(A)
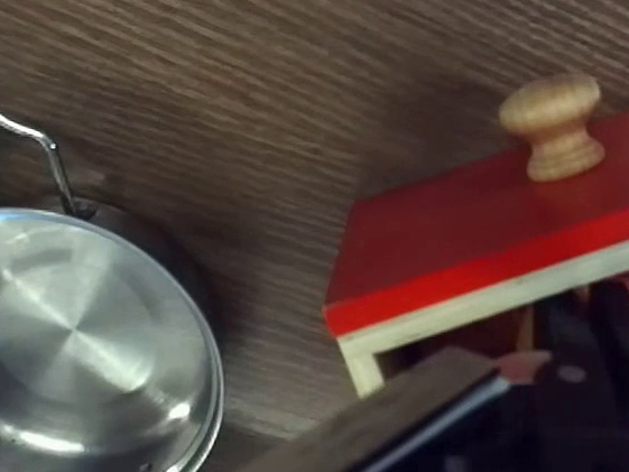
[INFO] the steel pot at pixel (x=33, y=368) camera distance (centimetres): 27.8
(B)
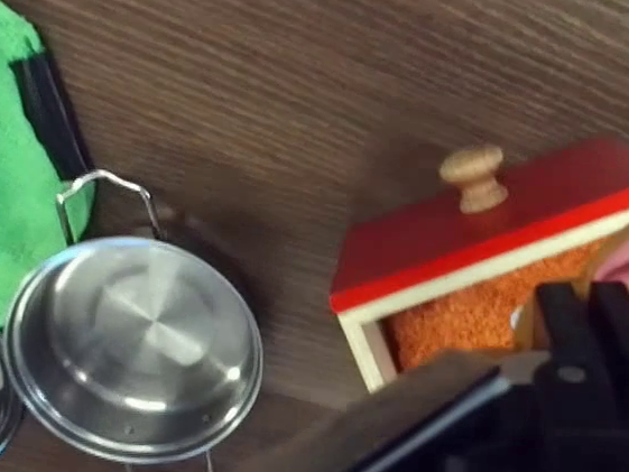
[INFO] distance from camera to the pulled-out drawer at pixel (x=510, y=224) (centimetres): 24.9
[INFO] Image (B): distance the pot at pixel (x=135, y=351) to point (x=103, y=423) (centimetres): 3.3
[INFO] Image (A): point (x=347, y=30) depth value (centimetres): 22.9
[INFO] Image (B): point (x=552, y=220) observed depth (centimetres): 23.8
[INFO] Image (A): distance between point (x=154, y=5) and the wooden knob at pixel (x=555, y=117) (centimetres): 11.5
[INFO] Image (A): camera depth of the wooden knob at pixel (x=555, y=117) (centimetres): 17.9
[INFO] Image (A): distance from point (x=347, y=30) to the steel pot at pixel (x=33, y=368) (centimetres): 14.6
